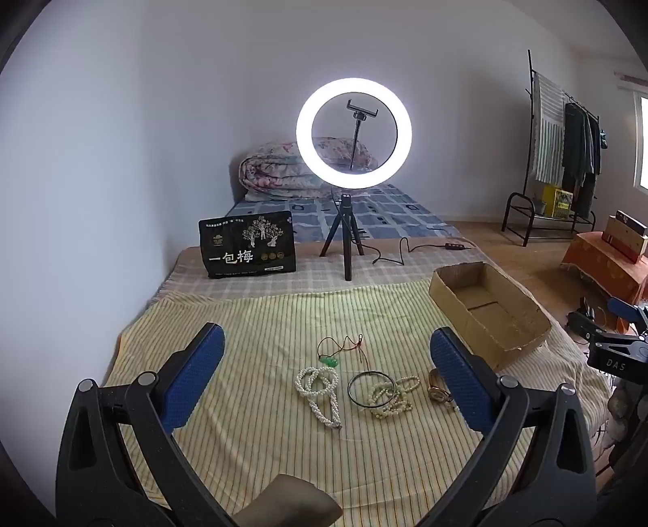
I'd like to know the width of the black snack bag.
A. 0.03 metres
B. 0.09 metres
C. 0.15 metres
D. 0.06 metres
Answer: C.
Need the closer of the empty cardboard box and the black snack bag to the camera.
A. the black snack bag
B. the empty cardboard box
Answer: B.
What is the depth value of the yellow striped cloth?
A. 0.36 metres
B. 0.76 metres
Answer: A.
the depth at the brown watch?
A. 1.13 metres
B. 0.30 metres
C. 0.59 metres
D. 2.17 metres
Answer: B.
